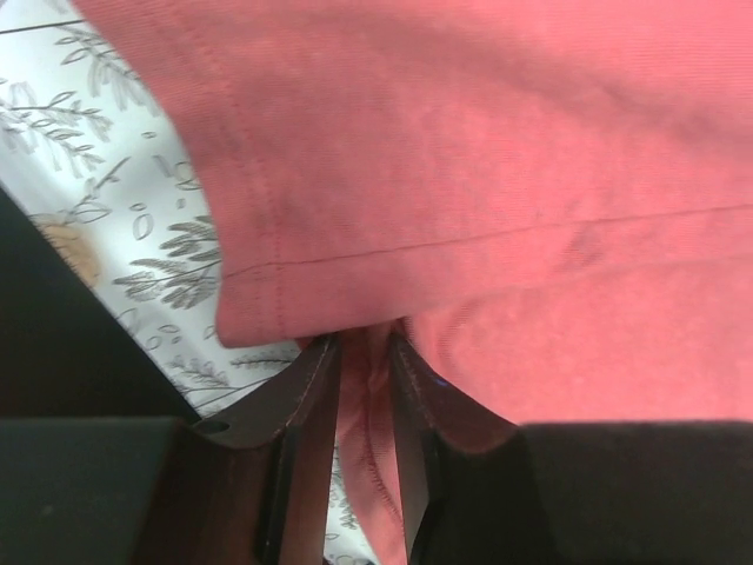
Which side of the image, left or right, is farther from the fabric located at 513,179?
left

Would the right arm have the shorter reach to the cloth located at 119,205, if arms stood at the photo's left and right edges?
no

